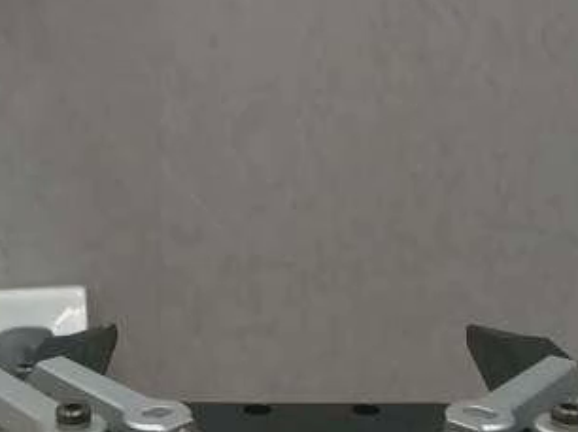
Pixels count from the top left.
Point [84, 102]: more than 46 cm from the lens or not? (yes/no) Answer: Yes
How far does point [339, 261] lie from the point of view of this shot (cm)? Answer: 86.0 cm
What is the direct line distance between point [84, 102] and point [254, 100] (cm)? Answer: 18.1 cm
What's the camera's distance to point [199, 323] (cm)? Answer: 82.4 cm
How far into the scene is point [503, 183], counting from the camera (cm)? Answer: 90.8 cm
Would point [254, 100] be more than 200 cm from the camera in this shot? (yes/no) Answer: No
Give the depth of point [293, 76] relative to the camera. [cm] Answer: 81.0 cm
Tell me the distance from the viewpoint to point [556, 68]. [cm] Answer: 90.6 cm
